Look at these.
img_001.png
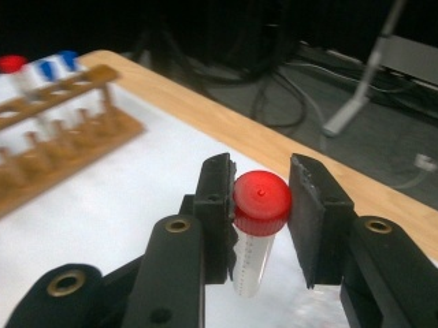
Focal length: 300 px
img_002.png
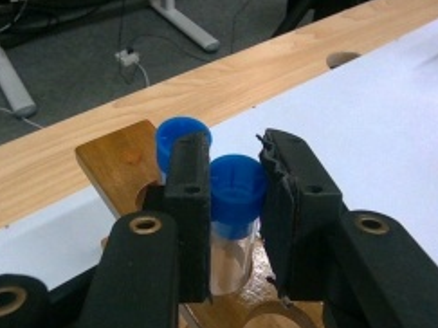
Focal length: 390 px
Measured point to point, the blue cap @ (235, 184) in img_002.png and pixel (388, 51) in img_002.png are 0.4 m apart.
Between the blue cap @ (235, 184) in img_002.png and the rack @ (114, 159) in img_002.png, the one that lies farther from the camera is the rack.
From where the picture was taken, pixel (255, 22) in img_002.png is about 1.7 m away.
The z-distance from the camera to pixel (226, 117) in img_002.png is 0.3 m.
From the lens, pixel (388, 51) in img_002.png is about 0.4 m away.
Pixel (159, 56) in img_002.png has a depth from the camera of 1.5 m.
